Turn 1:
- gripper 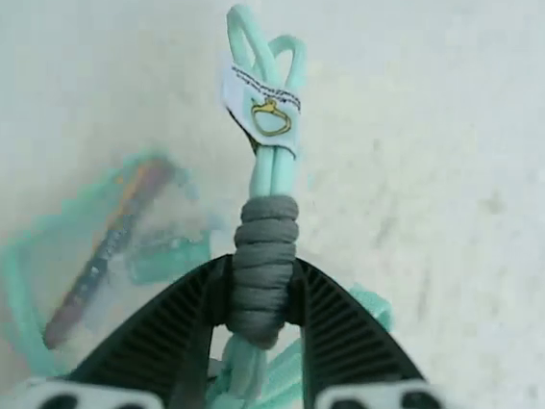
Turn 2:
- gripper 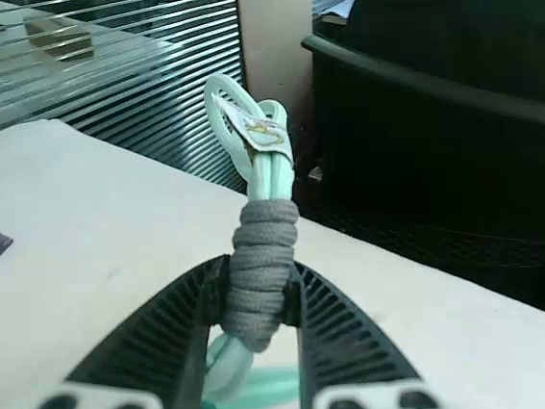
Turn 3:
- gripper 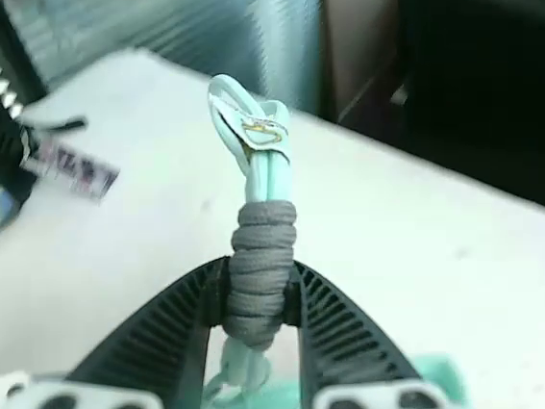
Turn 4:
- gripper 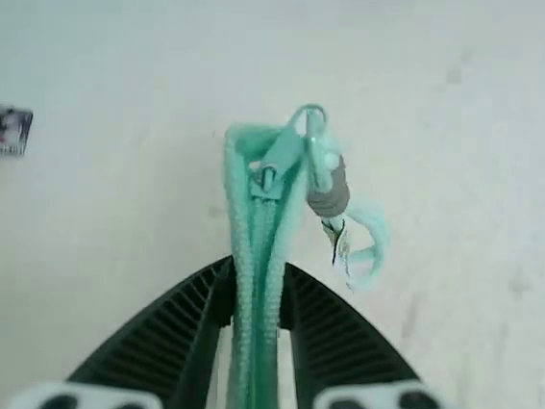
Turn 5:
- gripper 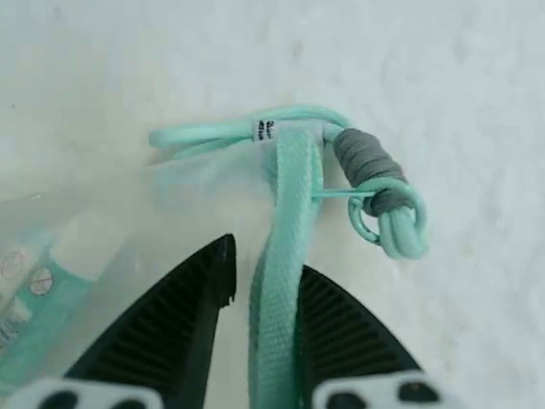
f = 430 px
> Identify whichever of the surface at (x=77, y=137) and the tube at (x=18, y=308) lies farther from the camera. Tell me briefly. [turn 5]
The surface at (x=77, y=137).
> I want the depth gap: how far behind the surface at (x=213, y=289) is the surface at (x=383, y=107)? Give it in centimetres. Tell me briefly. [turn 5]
Around 7.5 cm deeper.
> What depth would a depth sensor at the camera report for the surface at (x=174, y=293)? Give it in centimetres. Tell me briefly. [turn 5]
I'd say 10.4 cm.
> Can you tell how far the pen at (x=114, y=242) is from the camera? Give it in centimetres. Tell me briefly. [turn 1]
It's roughly 30.6 cm from the lens.
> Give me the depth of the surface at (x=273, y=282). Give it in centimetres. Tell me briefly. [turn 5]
It's about 11.3 cm away.
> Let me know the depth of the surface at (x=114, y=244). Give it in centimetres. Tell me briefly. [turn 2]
Its depth is about 47.7 cm.
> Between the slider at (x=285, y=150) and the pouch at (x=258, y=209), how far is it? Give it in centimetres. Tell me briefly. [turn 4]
Approximately 2.1 cm.
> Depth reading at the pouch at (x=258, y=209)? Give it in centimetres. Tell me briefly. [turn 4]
The depth is 14.2 cm.
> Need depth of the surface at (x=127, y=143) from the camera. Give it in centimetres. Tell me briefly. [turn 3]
Depth: 57.8 cm.
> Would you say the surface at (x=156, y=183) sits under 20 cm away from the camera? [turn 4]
No
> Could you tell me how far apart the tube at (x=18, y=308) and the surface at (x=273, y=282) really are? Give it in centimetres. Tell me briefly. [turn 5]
Around 8.9 cm, point to point.
